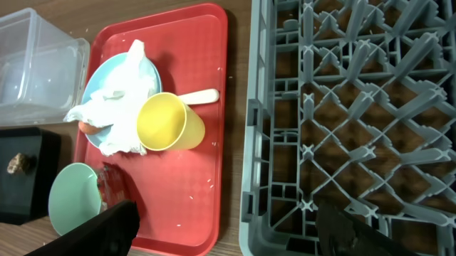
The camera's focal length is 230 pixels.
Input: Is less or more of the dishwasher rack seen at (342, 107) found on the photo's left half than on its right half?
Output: Less
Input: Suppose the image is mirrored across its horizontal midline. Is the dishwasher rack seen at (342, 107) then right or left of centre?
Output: Right
